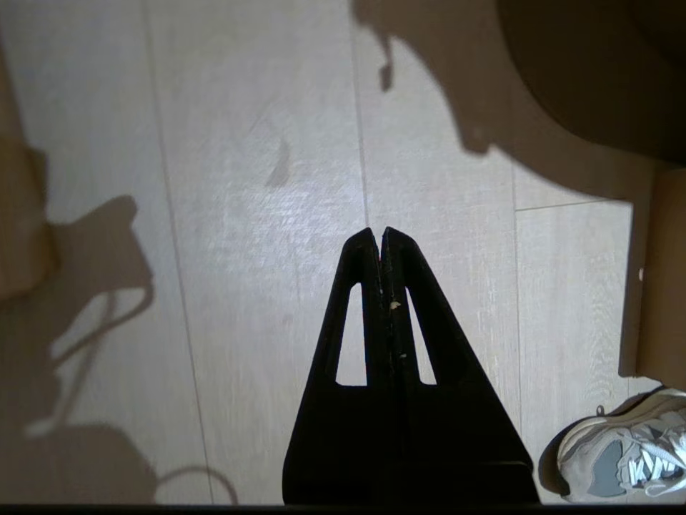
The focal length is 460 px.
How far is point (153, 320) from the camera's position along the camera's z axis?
446 mm

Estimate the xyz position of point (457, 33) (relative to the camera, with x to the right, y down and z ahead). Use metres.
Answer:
(0.128, -0.249, 0.511)

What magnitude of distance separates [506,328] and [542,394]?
0.119m

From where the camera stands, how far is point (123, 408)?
1.475 feet

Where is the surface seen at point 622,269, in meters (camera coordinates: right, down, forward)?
(0.396, 0.017, 0.648)

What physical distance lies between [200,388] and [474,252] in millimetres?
351

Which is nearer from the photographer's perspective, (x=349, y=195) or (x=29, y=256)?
(x=29, y=256)

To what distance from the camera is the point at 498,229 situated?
0.572 meters

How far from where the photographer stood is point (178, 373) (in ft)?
1.518

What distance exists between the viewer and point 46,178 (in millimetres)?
397

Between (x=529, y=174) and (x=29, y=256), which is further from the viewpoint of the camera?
(x=529, y=174)

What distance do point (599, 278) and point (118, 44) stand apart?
64.0cm

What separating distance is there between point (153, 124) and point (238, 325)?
21.1 cm

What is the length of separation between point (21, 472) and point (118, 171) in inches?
11.68

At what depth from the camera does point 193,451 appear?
0.481 metres

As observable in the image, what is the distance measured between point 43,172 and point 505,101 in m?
0.491

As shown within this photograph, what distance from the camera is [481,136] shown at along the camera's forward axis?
1.781 feet

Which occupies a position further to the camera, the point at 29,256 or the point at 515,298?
the point at 515,298

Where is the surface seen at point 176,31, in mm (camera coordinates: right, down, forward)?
(-152, -206, 416)

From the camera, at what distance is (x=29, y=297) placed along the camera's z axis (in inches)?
16.04

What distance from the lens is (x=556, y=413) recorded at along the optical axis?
647 mm
